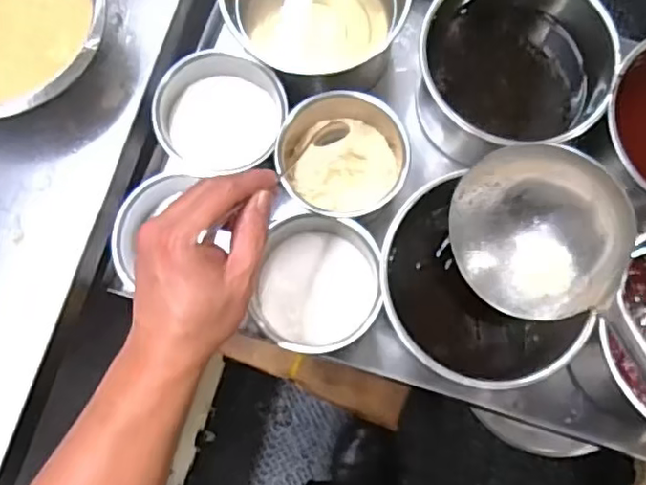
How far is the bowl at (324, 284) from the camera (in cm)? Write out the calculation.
Edges: (313, 214), (313, 354)
Physical size ≈ 12.3 cm
Size in pixels = 354 - 214 = 140 px
Focal length ≈ 610 px
Depth = focal length × physical size / size in pixels = 610 × 12.3 / 140 = 53.6 cm
